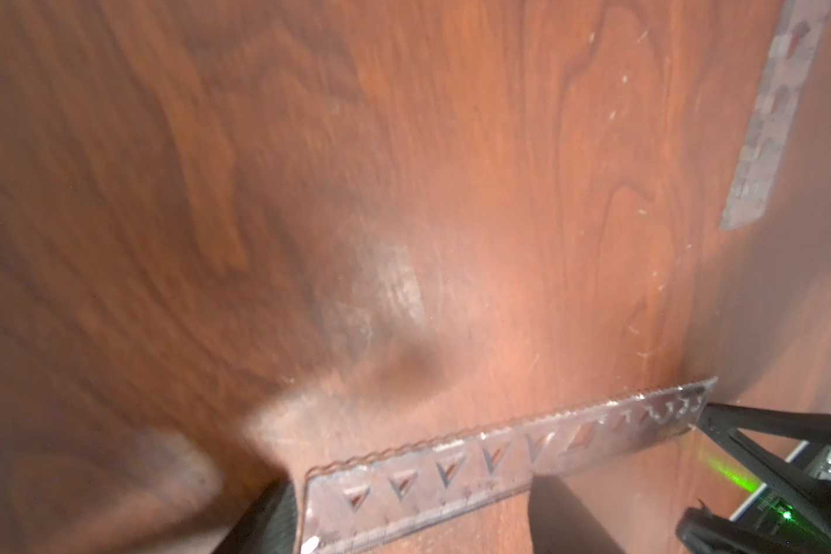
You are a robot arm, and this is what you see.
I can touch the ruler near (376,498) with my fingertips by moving 1 centimetre left, 2 centimetres down and 1 centimetre forward.
